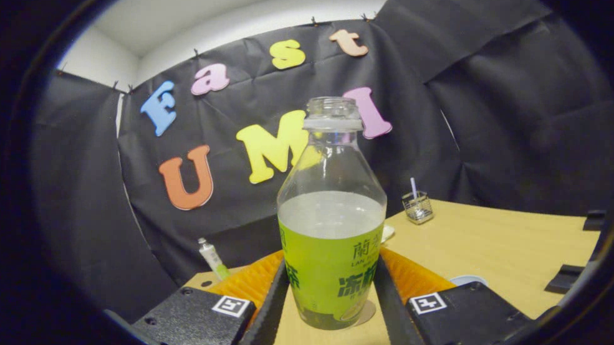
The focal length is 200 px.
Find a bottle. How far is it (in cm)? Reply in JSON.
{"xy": [333, 198], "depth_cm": 9.6}
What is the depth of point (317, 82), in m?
0.872
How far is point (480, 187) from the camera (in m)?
0.827
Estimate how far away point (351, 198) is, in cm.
9.7
